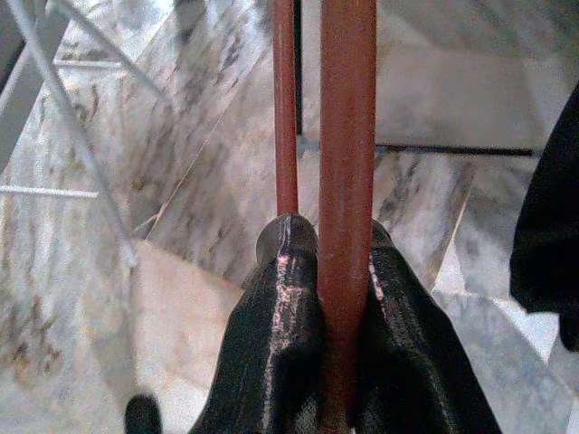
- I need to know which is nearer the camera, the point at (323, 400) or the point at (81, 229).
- The point at (323, 400).
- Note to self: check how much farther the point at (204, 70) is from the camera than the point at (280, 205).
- About 0.827 m.
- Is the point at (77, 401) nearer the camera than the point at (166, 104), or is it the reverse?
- The point at (77, 401).
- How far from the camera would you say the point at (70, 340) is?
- About 0.778 m.
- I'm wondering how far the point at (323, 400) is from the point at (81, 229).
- About 0.927 m.
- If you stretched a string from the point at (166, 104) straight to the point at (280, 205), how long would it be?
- About 0.900 m.
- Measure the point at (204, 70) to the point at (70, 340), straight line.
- About 0.712 m.
